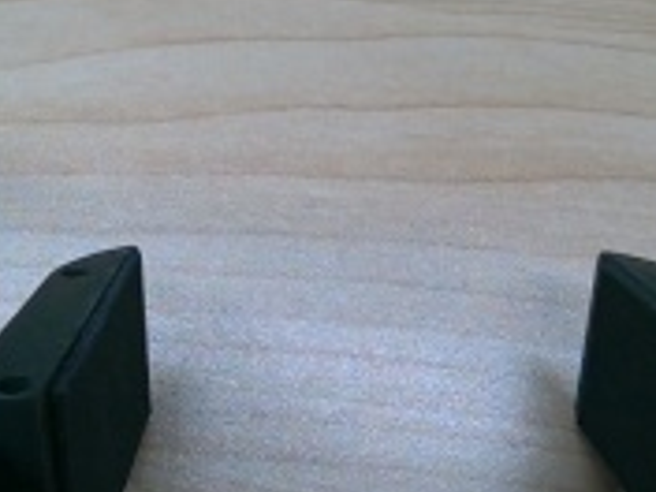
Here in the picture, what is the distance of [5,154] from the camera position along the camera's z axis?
0.127 m

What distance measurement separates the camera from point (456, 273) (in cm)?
11.9

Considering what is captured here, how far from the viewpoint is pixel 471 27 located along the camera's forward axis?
14.5 cm

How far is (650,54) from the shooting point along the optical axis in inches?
5.64

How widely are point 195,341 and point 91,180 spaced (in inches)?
1.27

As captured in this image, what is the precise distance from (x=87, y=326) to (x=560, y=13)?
0.356ft

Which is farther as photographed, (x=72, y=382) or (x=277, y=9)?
(x=277, y=9)

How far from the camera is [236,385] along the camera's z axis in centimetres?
10.9

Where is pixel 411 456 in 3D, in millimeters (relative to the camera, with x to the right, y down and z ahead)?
(11, 27, 105)

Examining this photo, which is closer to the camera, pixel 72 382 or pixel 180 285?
pixel 72 382

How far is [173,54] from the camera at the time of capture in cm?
13.9

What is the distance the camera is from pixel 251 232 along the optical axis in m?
0.121

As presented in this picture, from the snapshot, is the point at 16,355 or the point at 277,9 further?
the point at 277,9

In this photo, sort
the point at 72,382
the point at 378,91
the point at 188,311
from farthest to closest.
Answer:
1. the point at 378,91
2. the point at 188,311
3. the point at 72,382

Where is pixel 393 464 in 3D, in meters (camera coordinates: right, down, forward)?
(0.008, 0.028, 0.104)

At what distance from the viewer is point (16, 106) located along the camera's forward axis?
13.2 centimetres

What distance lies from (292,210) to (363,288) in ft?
0.055

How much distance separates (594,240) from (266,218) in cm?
4.9

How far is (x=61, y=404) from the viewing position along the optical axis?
6.5 centimetres

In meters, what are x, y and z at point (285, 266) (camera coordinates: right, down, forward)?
(-0.006, 0.003, 0.118)

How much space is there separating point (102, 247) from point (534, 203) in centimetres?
6.6

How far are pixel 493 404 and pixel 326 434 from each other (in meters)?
0.023

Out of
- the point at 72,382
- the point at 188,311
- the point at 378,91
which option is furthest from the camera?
the point at 378,91
